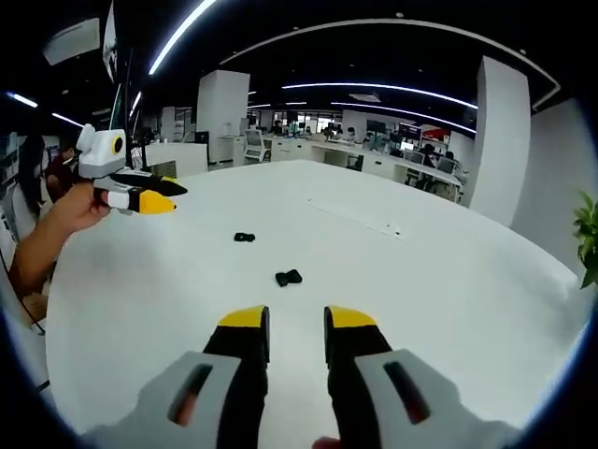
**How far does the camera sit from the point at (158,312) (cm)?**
15.4

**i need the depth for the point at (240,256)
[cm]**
26.4

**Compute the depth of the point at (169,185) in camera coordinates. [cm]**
24.9

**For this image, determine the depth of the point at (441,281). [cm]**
23.3

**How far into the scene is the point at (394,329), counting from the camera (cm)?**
16.7

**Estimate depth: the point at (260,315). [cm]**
9.6

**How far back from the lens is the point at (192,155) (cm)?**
182.2

